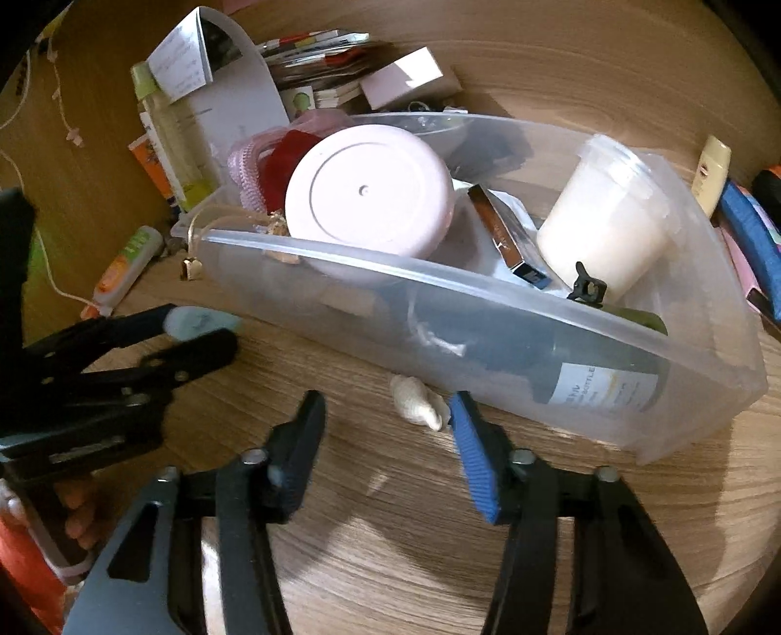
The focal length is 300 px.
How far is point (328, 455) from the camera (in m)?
0.121
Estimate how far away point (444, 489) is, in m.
0.105
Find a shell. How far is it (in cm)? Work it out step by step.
Pixel: (417, 402)
Opposite edges: (404, 419), (428, 387)
Apparent size = √((428 - 404)² + (419 - 387)²) = 40 px
Physical size ≈ 1.7 cm
Depth = focal length · physical size / apparent size = 300 · 1.7 / 40 = 12.8 cm
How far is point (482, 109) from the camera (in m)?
0.240
